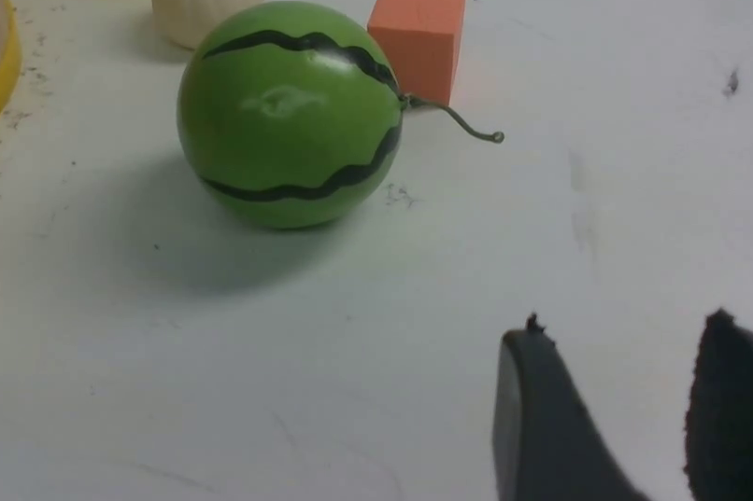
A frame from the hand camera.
If the two objects switched spots, which would shift left in the camera's view, the orange block at (415, 24) or the green ball at (291, 104)?
Answer: The orange block.
Reading the image from left to right, which do you come to first, the green ball at (291, 104) or the orange block at (415, 24)?
Answer: The green ball.
Suppose the gripper picks items starting from the bottom of the frame and working up. Which of the orange block at (415, 24) or the green ball at (291, 104) does it pick first?
Answer: The green ball.
